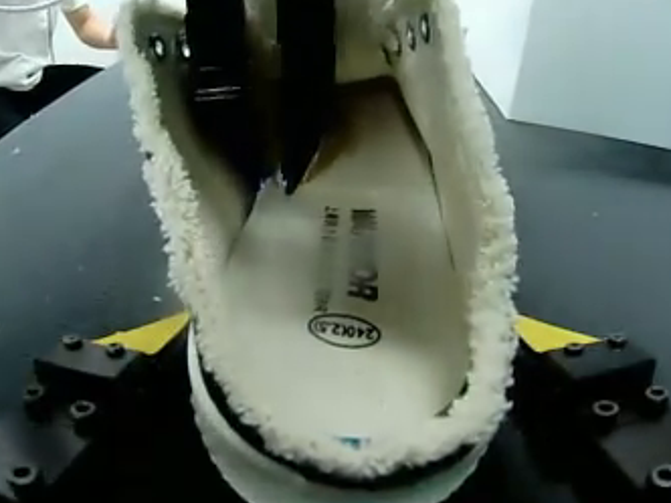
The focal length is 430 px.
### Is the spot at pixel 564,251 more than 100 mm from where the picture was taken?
yes

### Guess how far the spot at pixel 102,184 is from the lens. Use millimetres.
190 mm

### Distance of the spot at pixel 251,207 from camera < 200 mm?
yes

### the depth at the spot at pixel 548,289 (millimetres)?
157 mm

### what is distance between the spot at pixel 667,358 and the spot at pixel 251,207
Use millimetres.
175 mm

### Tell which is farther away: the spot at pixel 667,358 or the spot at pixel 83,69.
the spot at pixel 83,69

